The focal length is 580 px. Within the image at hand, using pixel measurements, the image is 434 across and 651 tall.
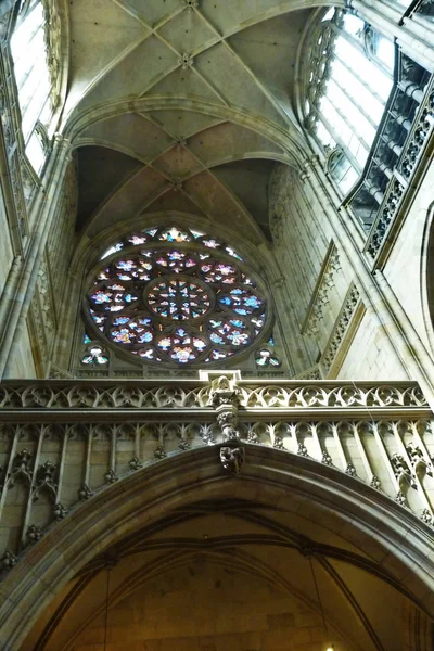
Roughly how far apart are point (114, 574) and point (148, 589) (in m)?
0.70

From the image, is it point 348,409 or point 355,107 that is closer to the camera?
point 348,409

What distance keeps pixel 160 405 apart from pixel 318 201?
5825mm

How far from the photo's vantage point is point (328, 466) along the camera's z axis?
245 inches

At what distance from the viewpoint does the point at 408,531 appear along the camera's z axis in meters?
5.75

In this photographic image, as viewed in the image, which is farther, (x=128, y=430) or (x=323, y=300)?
(x=323, y=300)

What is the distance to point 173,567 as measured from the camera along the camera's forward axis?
7.93m

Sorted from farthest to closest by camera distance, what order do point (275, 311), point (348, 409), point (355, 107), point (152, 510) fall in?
point (275, 311) → point (355, 107) → point (348, 409) → point (152, 510)

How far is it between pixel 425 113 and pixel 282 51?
6.90 metres

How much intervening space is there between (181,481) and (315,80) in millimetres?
9890

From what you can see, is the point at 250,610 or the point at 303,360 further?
the point at 303,360

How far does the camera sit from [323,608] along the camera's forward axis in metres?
8.04

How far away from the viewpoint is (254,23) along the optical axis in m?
12.6

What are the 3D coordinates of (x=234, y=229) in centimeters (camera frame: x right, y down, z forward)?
(47, -251, 1525)

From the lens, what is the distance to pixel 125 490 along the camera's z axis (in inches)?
226

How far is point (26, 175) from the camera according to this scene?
9117 mm

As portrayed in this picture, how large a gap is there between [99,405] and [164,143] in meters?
9.23

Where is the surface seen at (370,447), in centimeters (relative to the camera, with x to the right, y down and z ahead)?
(174, 138, 661)

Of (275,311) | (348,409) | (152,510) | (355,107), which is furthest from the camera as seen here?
(275,311)

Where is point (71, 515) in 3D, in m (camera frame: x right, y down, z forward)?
(-1.35, 1.77, 5.41)

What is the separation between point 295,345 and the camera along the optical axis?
11977 millimetres

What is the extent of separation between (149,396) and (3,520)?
2.18 metres

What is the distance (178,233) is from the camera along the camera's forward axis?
15.3 metres
